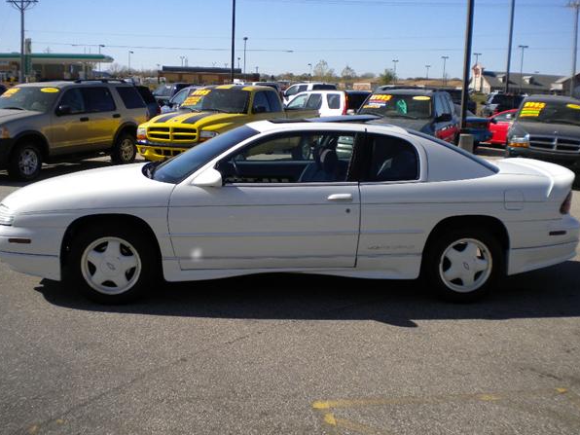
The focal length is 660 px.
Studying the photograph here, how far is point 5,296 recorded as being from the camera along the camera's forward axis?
18.6 ft

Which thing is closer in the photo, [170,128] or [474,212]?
[474,212]

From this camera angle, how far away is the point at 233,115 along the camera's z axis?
1351 cm

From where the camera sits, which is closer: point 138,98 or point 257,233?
point 257,233

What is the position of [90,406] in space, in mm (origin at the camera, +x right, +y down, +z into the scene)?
(-1122, 1065, 3741)

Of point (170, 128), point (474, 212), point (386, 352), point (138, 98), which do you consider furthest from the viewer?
point (138, 98)

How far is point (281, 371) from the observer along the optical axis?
4.23 m

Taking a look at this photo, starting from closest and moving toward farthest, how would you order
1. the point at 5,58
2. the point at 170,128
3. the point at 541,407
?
the point at 541,407 < the point at 170,128 < the point at 5,58

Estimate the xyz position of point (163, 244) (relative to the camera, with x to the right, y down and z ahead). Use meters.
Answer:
(-1.02, 0.22, 5.32)

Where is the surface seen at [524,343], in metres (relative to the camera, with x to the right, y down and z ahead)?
(1.69, 0.91, 4.80)

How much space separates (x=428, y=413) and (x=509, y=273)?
235 centimetres

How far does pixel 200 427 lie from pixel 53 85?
11.9 m

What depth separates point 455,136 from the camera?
1501 cm

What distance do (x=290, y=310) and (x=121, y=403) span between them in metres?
1.92

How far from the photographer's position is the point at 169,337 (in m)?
4.79

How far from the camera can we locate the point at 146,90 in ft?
69.6

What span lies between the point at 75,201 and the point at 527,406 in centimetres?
363

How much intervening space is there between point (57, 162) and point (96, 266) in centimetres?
896

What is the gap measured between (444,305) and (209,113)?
9.08 metres

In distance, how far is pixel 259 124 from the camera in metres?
6.11

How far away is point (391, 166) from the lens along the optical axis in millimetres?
5586

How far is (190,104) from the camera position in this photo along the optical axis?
14943 mm
